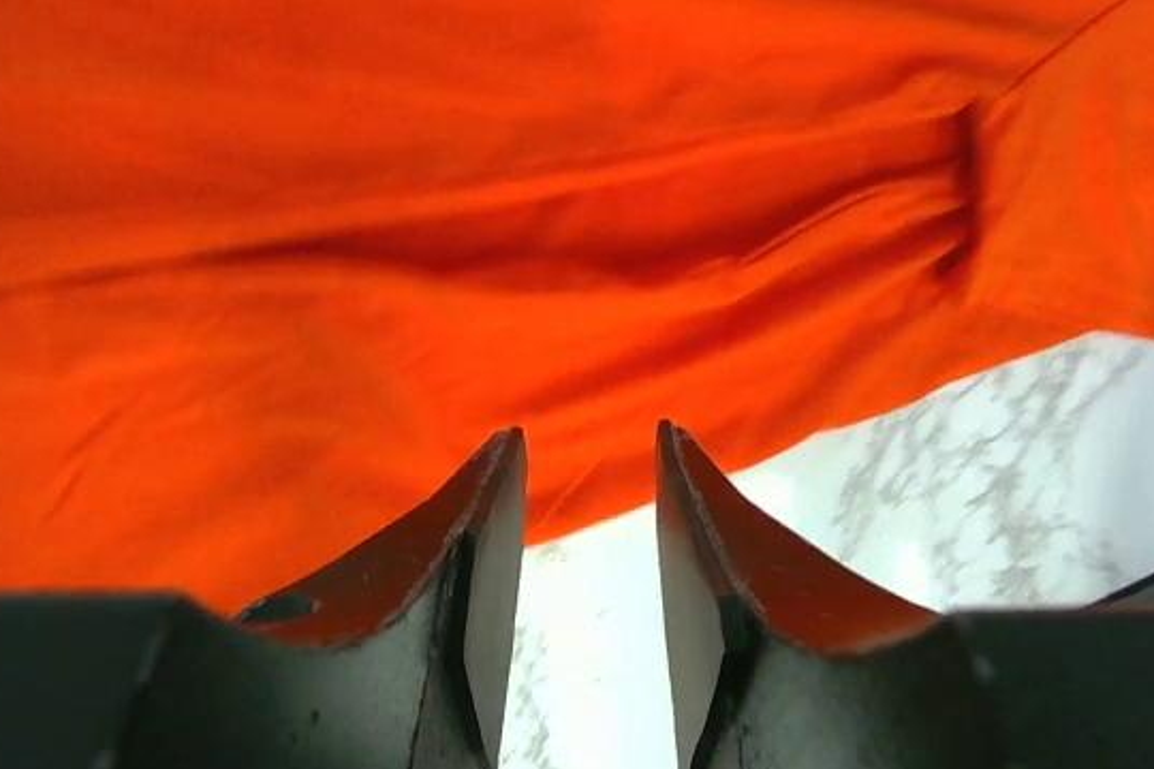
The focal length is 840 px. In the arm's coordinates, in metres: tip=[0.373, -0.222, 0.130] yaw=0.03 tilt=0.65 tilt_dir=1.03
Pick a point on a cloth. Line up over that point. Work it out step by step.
Cloth: pixel (315, 178)
Where the gripper would land: (443, 288)
Gap right in the picture: about -0.033 m
Gap up in the picture: about 0.034 m
Picture right, in the arm's axes = (cos(yaw), sin(yaw)) = (cos(0.03), sin(0.03)) = (1.000, 0.030)
Picture up, in the arm's axes = (-sin(yaw), cos(yaw)) = (-0.030, 1.000)
Move = gap right * picture right + gap up * picture up = -0.033 * (1.000, 0.030) + 0.034 * (-0.030, 1.000) = (-0.034, 0.033) m
New position = tip + move = (0.373, -0.222) + (-0.034, 0.033) = (0.339, -0.189) m
Length of the move = sqrt((-0.034)^2 + 0.033^2) = 0.047 m
Lined up to begin with (within 0.02 m)? 0.047 >= 0.02, so no
